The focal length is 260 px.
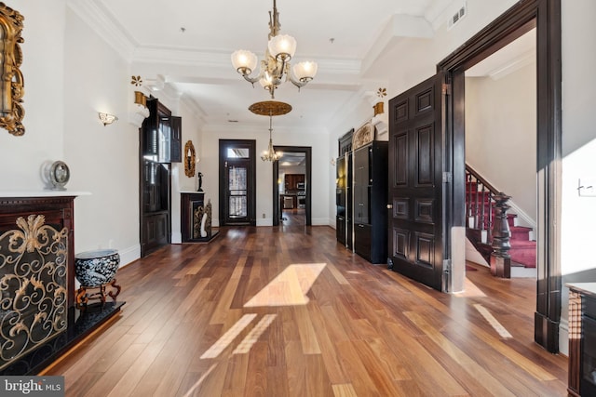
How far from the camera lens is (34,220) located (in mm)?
1670

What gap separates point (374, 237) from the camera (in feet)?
13.3

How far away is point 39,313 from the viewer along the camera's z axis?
5.49ft

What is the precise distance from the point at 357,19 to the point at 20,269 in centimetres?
395

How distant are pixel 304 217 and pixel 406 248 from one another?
8.40 metres

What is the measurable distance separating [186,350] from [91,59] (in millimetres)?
3481

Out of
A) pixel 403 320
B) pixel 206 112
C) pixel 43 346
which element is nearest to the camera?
pixel 43 346

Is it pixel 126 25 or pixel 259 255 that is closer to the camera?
pixel 126 25

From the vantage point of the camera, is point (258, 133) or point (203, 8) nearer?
point (203, 8)

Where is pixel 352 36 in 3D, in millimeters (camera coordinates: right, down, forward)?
(752, -2236, 3656)

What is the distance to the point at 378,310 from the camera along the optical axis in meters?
2.38

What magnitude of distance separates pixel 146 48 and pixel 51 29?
6.91ft

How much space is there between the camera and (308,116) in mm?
7500

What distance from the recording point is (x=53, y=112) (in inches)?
82.8

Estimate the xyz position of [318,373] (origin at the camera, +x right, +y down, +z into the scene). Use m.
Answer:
(0.12, 1.01, 1.53)

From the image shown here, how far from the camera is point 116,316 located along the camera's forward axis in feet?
7.34

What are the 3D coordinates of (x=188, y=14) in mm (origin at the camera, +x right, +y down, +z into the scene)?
(-1311, -2209, 3174)

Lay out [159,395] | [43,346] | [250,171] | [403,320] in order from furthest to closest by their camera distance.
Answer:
[250,171] → [403,320] → [43,346] → [159,395]

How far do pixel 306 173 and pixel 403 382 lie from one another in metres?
7.67

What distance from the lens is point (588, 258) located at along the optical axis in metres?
1.60

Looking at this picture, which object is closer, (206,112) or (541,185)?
(541,185)

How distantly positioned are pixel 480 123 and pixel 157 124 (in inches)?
231

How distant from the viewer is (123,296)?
2701 mm
